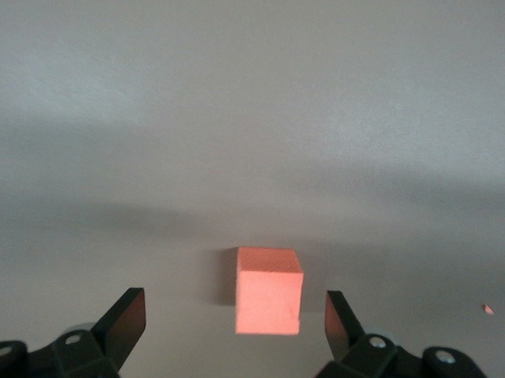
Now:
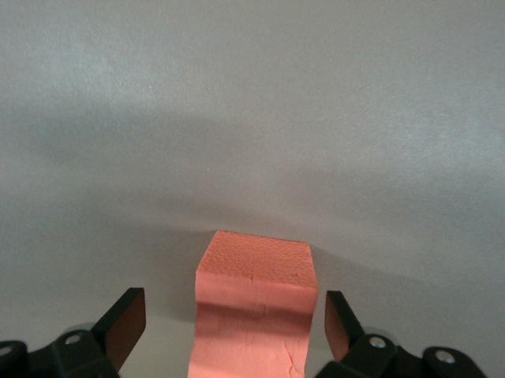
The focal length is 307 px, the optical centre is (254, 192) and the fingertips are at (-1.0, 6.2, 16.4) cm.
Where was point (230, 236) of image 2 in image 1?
[248, 249]
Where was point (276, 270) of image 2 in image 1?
[280, 266]
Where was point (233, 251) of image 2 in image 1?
[254, 258]
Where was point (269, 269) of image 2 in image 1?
[276, 266]
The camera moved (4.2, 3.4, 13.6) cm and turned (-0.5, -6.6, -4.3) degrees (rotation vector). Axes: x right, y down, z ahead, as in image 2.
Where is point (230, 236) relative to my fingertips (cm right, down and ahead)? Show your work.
Same point in image 1: (248, 249)
Lens distortion: small
Corrected for the turn = (248, 249) rotated by (0.5, 6.6, 4.3) degrees = (279, 247)
Shift in x = 279 - 230 = 49 px
Pixels from centre = 279 - 254 = 25 px
Depth = (focal length * move right - pixels from centre * move ahead) / shift = (307 * 4.2 - 25 * 13.6) / 49 = (1289.4 - 340) / 49 = 949.4 / 49 = 19.4 cm
Right of the camera = (x - centre x) * depth / focal length = (230 - 254) * 19.4 / 307 = -1.5 cm
Down from the camera = (y - centre y) * depth / focal length = (236 - 192) * 19.4 / 307 = 2.8 cm
From the fingertips = (right, down, depth) - fingertips = (-1.5, 2.8, 19.4) - (-1.0, 6.2, 16.4) = (-0.5, -3.4, 3.0) cm
Would closing now pinch that exact spot? no
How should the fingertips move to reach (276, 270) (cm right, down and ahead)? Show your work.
Same point in image 1: (280, 266)
Lens distortion: small
Corrected for the turn = (280, 266) rotated by (0.5, 6.6, 4.3) degrees = (310, 267)
Shift in x = 310 - 276 = 34 px
Pixels from centre = 310 - 254 = 56 px
Depth = (focal length * move right - pixels from centre * move ahead) / shift = (307 * 4.2 - 56 * 13.6) / 34 = (1289.4 - 761.6) / 34 = 527.8 / 34 = 15.5 cm
Right of the camera = (x - centre x) * depth / focal length = (276 - 254) * 15.5 / 307 = 1.1 cm
Down from the camera = (y - centre y) * depth / focal length = (270 - 192) * 15.5 / 307 = 3.9 cm
From the fingertips = (right, down, depth) - fingertips = (1.1, 3.9, 15.5) - (-1.0, 6.2, 16.4) = (2.1, -2.3, -0.9) cm
Would closing now pinch that exact spot? no
